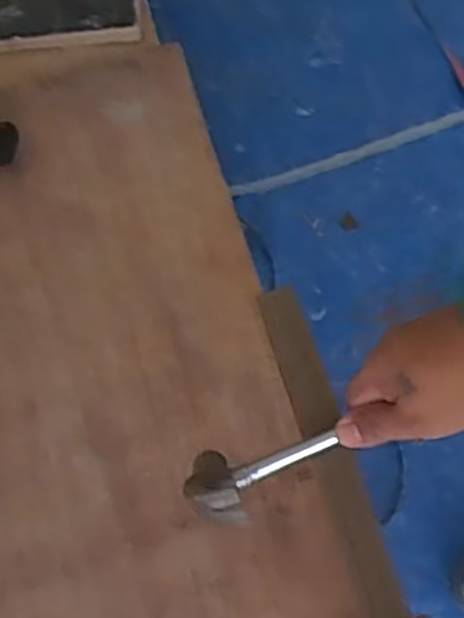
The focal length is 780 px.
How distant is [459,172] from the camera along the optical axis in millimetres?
1421

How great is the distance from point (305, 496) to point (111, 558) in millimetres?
152

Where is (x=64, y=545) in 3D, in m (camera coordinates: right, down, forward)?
(-0.126, 0.179, 0.584)

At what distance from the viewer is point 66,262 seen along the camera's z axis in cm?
69.1

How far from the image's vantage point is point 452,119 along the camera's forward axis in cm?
147.3

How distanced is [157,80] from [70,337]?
0.925ft

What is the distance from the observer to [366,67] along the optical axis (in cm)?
155.2

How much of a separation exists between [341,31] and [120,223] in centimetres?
105.8

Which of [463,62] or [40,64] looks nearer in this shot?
[40,64]

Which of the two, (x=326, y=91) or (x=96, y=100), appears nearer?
(x=96, y=100)

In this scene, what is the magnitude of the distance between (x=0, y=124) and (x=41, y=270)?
15.1 cm

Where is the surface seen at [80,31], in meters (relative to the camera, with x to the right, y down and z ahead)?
(-0.143, -0.263, 0.812)

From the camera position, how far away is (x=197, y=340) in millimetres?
651

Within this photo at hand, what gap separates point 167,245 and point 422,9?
3.743 ft

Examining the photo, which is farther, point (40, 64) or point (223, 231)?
point (40, 64)

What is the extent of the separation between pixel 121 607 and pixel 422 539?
0.671m

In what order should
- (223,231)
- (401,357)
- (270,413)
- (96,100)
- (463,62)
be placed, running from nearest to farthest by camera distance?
(401,357)
(270,413)
(223,231)
(96,100)
(463,62)

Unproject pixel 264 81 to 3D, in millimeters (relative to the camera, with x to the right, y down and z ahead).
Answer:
(67, -430, 1565)

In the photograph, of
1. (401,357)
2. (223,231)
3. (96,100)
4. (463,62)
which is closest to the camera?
(401,357)

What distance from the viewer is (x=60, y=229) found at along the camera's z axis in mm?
704

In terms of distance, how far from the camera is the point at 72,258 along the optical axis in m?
0.693

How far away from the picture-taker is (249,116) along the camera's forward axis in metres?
1.531

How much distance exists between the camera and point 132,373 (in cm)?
63.9
